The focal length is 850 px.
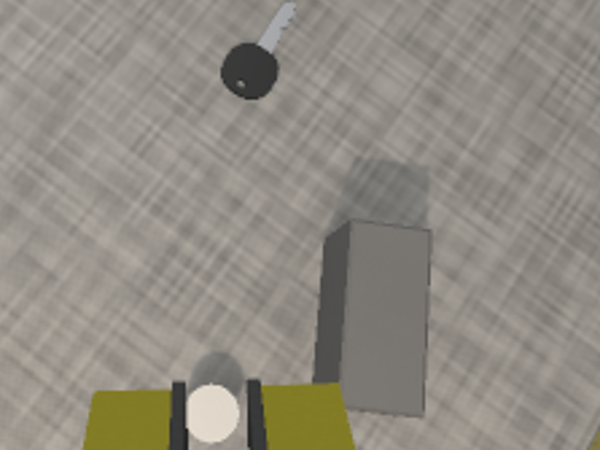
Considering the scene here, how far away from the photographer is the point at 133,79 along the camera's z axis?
37.1 cm

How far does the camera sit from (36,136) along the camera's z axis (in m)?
0.358

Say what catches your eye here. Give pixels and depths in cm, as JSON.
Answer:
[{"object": "cap", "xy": [211, 413], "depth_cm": 33.2}, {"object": "block", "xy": [375, 316], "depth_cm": 32.1}, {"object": "key", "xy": [256, 60], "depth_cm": 38.0}]

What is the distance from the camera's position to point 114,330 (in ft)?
1.150

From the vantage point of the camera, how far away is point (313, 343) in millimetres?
366

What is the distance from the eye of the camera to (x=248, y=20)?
387 mm
